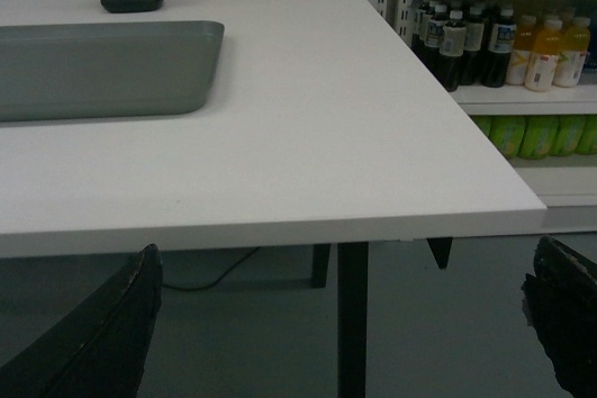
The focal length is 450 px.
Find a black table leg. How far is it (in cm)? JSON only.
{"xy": [351, 324], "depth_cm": 62.1}
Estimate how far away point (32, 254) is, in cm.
27.7
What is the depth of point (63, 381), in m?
0.06
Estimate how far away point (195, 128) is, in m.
0.39
